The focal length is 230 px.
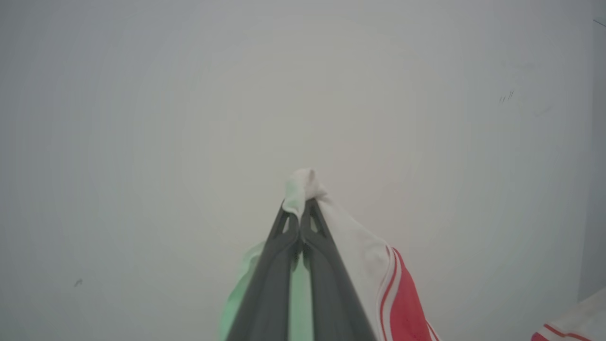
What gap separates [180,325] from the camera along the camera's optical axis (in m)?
0.204

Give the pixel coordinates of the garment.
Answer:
(359, 250)

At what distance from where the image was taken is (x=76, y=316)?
0.186 meters

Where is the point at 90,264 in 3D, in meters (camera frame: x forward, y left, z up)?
(0.192, 0.181, -0.086)

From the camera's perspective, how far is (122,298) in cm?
19.4

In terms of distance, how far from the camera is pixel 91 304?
0.618 ft

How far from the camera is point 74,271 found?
18.9cm

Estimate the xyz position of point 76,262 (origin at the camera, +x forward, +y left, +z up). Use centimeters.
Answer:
(19.1, 19.3, -8.5)

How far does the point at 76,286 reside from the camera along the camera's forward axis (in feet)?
0.619

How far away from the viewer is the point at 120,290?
0.196 m

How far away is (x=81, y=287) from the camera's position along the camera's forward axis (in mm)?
189
